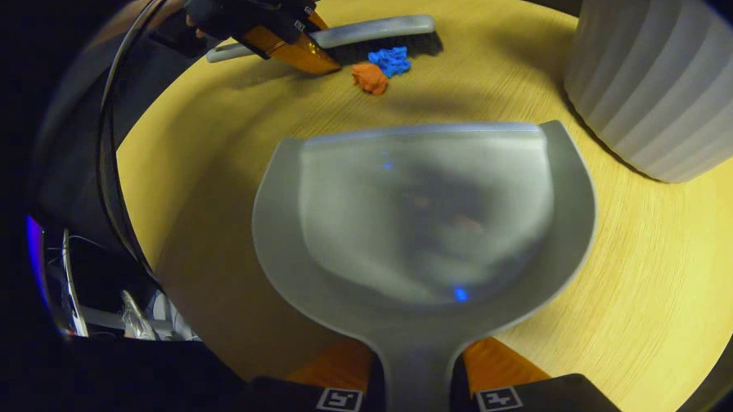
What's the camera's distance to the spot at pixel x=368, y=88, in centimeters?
23.0
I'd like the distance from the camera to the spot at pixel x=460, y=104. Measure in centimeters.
20.6
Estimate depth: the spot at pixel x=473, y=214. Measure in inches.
6.1
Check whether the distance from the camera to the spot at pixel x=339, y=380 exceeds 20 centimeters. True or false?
false
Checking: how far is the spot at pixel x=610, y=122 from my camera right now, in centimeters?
12.7
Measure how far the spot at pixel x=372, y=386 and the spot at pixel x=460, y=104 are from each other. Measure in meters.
0.237
